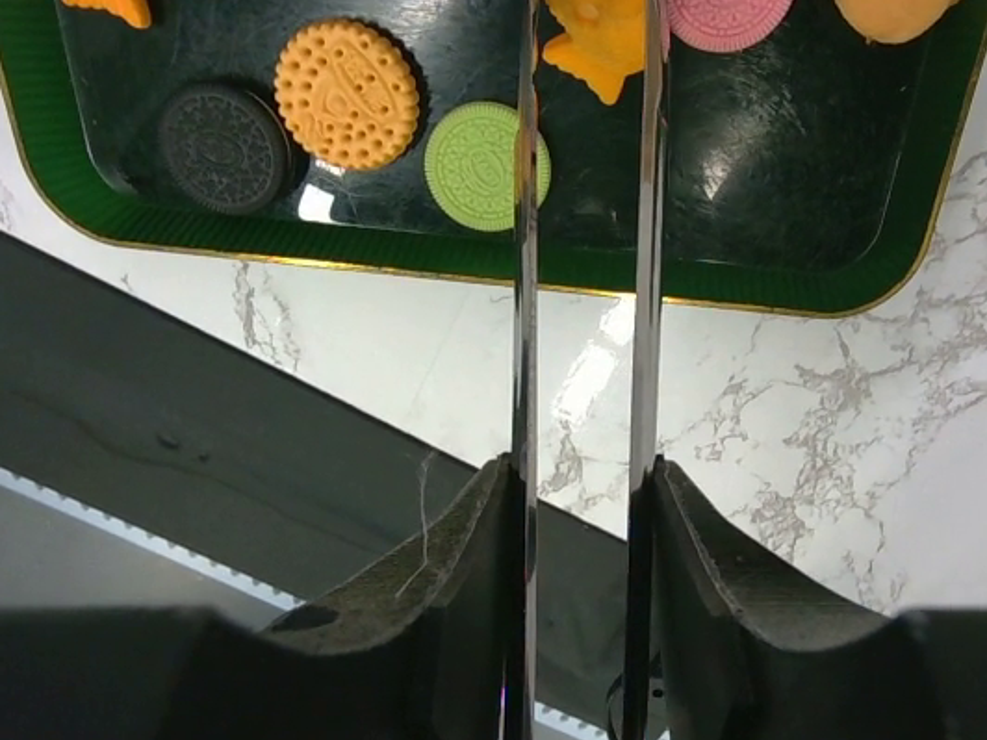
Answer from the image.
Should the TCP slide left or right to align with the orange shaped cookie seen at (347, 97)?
Left.
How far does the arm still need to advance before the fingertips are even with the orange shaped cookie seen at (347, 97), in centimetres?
~14.8 cm.
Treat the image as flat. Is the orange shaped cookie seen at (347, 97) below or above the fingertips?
Above.
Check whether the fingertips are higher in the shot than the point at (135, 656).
Yes.
